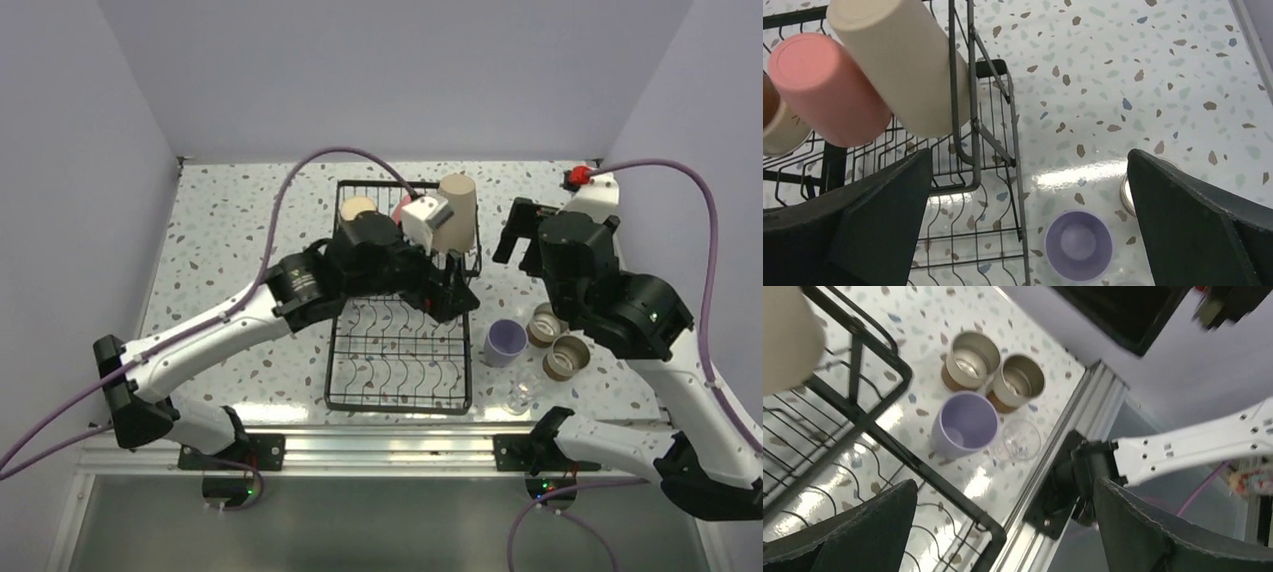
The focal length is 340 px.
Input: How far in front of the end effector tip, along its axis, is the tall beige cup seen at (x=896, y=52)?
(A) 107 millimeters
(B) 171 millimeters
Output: (A)
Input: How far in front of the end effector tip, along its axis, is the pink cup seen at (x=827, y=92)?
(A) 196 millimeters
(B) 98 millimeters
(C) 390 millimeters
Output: (B)
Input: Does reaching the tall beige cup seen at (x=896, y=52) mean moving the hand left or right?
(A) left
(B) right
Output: (A)
